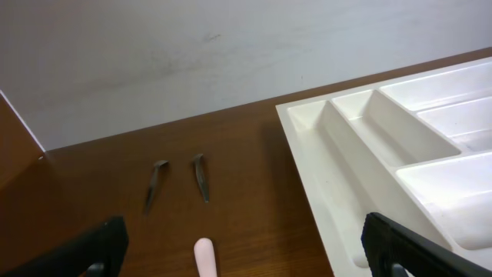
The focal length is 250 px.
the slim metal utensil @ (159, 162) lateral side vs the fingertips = left
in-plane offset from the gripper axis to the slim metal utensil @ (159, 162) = left 0.165 metres; down 0.175 metres
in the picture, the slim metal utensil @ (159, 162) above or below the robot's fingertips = above
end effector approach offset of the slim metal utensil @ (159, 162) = 0.331 metres
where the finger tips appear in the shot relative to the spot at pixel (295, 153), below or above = below
